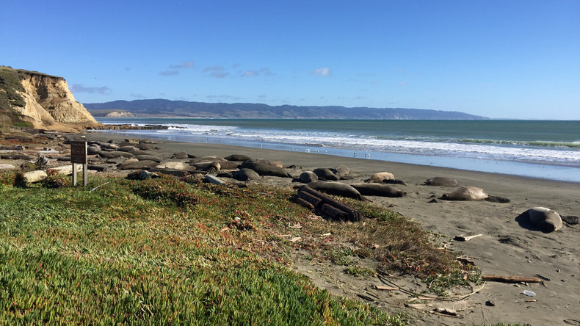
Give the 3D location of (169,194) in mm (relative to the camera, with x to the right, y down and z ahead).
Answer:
(-2970, 767, 9617)

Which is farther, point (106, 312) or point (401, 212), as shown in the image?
point (401, 212)

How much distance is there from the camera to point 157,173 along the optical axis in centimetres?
1275

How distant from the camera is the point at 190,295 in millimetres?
3869

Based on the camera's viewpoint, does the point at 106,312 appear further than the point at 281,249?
No

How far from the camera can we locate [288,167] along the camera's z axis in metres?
20.6

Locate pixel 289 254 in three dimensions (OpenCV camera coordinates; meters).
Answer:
(-0.01, 1.61, 6.88)

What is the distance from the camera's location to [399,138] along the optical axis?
49031 millimetres

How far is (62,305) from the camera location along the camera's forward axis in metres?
3.32

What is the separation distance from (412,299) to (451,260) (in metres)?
2.13

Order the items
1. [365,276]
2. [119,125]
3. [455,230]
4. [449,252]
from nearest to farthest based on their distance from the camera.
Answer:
[365,276], [449,252], [455,230], [119,125]

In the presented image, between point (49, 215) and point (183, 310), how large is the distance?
4858 mm

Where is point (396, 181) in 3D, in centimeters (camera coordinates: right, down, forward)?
(438, 77, 1616)

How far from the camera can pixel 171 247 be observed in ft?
18.8

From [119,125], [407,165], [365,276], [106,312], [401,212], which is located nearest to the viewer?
[106,312]

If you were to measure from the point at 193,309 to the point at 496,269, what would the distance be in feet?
19.0

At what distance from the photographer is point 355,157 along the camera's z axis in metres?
27.2

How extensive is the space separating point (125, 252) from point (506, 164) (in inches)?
931

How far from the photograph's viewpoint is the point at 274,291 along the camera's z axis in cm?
440

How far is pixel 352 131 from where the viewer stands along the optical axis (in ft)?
225

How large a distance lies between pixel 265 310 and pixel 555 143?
4299 centimetres

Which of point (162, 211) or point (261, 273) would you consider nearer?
point (261, 273)

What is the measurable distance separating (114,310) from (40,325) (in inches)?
22.3
